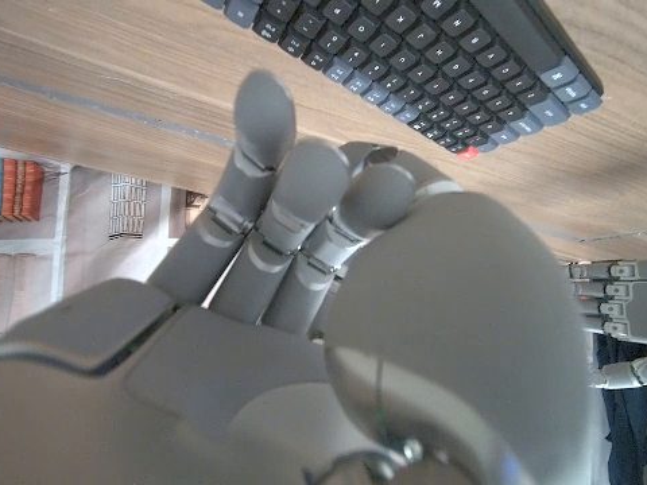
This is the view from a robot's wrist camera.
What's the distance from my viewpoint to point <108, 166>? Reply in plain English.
About 0.538 m.

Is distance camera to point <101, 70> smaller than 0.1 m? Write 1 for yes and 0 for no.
0

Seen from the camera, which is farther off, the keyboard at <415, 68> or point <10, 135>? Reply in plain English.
The farther one is point <10, 135>.

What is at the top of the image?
A dark computer keyboard.

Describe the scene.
A grey robotic hand fills much of the foreground, with its fingers pointing toward a wooden surface. A dark keyboard with one red key lies on the wood. Part of another robotic hand shows at the right edge, and a pale patterned area is visible at the left.

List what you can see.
A grey robotic hand, a keyboard, a wooden surface, part of another robotic hand, and a pale patterned area with a red striped patch.

